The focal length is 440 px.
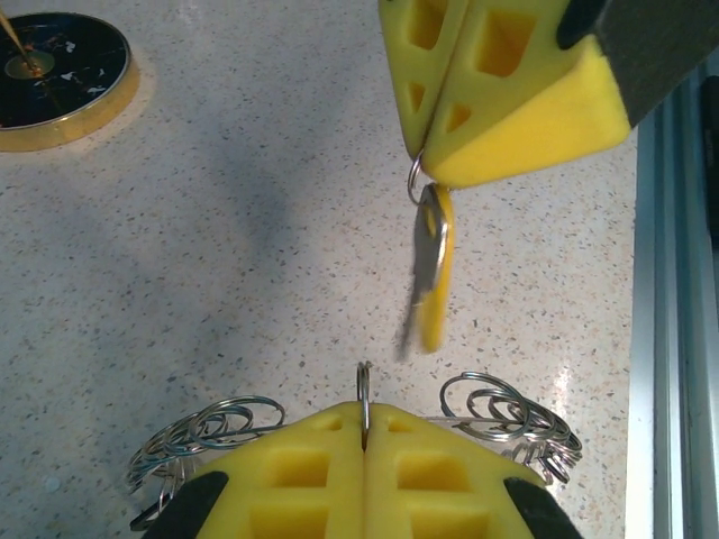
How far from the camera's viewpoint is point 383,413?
3.33 inches

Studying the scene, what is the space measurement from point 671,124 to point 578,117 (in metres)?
0.404

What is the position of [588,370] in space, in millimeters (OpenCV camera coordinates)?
(138, 61, 262)

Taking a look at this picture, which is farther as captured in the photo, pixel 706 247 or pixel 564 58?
pixel 706 247

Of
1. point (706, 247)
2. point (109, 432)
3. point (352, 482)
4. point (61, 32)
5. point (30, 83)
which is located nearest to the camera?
point (352, 482)

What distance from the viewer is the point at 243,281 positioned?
0.283 m

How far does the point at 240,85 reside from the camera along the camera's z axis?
381mm

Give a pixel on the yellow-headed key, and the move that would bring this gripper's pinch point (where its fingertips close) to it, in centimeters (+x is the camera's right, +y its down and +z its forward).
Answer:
(434, 270), offset (1.6, -3.4, 0.7)

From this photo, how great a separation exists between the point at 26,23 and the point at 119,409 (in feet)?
1.183

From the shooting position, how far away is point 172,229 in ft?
0.987

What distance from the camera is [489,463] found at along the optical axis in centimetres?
6.7

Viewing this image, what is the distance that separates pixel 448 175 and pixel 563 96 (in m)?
0.027

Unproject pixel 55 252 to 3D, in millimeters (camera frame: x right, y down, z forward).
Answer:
(-202, -11, 287)

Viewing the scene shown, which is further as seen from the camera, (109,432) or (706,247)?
(706,247)

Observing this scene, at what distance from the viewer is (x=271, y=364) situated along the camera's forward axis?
0.256 meters

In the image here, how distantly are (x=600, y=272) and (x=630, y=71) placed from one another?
0.844 feet

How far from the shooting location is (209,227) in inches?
11.95

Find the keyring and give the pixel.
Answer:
(506,413)

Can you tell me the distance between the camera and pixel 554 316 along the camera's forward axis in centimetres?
28.0
